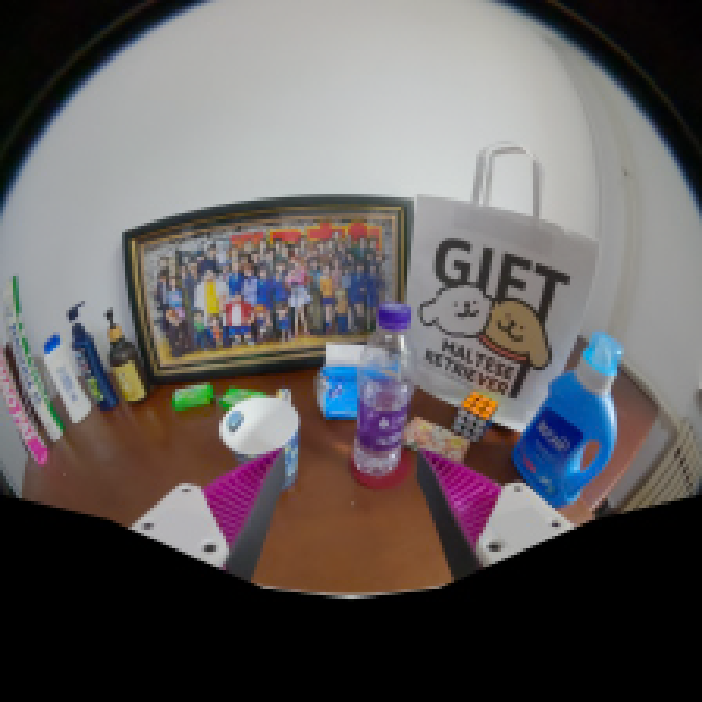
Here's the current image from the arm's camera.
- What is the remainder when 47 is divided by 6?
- The remainder is 5.
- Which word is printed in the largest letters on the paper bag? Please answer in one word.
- GIFT
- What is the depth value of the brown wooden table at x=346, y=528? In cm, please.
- 28.0 cm
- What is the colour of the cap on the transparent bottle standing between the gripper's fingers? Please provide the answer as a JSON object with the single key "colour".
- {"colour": "purple"}
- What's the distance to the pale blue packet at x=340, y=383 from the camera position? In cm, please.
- 43.5 cm
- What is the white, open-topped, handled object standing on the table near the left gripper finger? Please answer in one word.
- Mug
